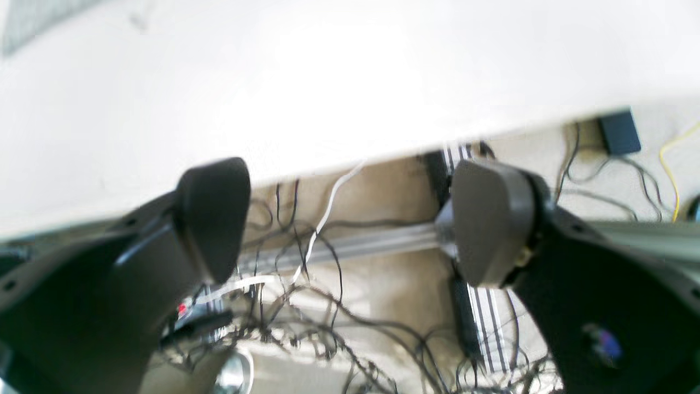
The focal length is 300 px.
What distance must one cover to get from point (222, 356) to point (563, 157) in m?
1.165

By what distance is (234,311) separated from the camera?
89.6cm

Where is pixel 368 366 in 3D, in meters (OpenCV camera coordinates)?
(0.035, 0.472, 0.843)

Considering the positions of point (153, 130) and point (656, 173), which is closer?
point (153, 130)

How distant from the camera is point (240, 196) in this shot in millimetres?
97

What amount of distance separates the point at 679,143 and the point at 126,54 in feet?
4.050

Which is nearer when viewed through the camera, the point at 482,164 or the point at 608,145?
the point at 482,164

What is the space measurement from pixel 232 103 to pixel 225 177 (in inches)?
4.06

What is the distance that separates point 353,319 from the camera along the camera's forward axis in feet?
2.832

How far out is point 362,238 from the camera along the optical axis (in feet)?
2.806

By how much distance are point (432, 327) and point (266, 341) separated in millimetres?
489

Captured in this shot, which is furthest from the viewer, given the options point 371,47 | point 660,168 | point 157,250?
point 660,168

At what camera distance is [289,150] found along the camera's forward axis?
0.168m

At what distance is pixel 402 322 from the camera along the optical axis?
845mm

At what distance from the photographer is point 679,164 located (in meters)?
0.817

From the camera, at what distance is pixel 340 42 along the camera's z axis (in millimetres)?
169

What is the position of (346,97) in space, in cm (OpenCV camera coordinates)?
(-0.5, -5.9, 16.9)

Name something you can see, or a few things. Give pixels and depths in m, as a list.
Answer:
- aluminium frame rail (383, 241): 0.835 m
